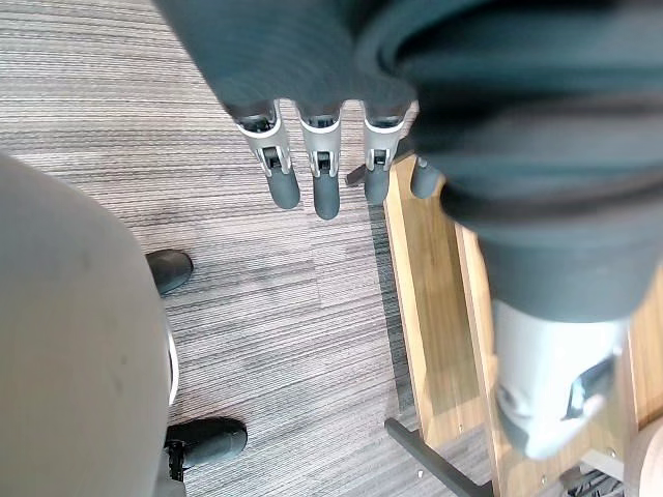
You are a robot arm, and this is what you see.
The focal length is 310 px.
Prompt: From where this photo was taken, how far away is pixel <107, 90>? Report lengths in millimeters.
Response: About 464 mm

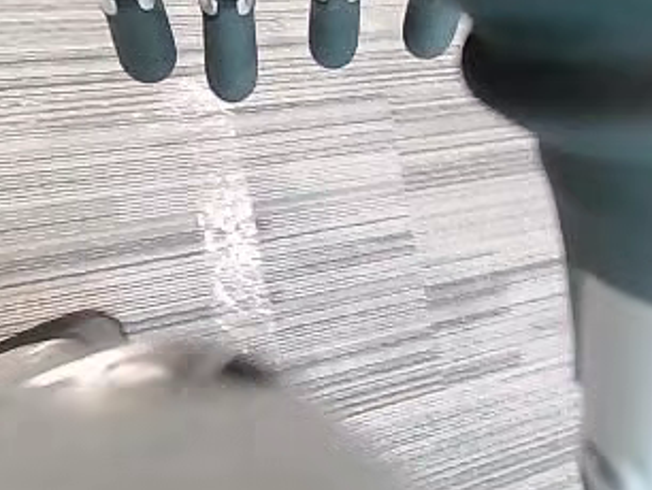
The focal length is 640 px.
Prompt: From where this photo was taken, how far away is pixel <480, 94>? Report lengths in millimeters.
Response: About 62 mm

